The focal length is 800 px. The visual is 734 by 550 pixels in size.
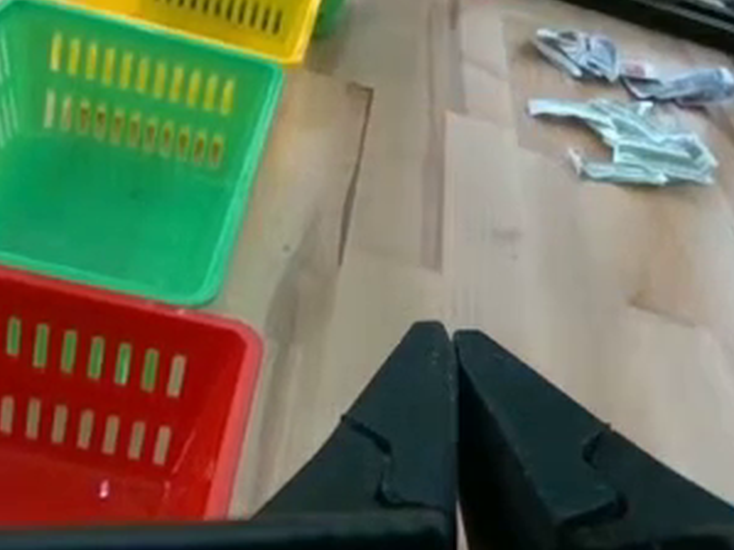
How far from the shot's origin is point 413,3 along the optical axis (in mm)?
637

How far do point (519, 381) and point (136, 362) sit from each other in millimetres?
158

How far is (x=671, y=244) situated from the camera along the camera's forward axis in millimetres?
470

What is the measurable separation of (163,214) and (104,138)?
52mm

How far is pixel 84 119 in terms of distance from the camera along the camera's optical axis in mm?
371

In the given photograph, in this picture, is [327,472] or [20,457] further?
[20,457]

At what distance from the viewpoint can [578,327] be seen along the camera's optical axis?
39.0 cm

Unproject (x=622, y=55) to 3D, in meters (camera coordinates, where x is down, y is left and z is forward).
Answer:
(-0.201, -0.234, 0.709)

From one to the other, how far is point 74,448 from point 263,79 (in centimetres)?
18.2

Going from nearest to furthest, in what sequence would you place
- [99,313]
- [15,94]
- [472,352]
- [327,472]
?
[327,472], [472,352], [99,313], [15,94]

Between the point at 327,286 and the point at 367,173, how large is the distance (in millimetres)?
100

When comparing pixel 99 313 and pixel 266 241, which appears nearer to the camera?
pixel 99 313

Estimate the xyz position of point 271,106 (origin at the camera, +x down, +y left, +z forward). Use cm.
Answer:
(-6.9, 3.9, 32.2)

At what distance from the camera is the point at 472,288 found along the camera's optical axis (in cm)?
39.2

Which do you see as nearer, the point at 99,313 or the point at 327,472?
the point at 327,472

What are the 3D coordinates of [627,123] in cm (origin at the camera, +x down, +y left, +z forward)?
(-10.9, -18.8, 56.2)

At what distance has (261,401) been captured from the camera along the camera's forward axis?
304 millimetres

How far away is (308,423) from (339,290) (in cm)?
7.7

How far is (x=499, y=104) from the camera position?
1.792 feet

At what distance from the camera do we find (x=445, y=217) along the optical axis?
431 mm

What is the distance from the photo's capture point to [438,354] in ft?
0.317

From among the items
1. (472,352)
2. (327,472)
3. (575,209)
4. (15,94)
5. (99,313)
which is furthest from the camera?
(575,209)

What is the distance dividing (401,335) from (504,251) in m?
0.096
